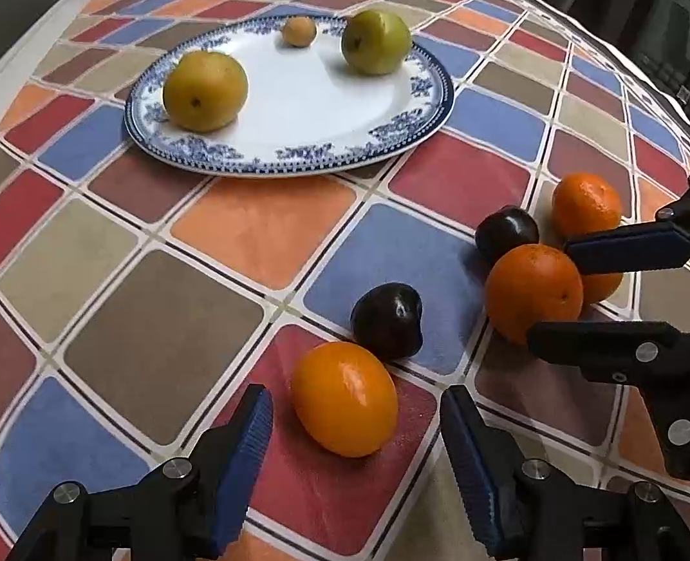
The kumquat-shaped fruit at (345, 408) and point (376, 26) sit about 24 cm from each other.
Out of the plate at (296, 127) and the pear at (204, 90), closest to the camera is the pear.
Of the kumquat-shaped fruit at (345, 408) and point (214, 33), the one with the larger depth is point (214, 33).
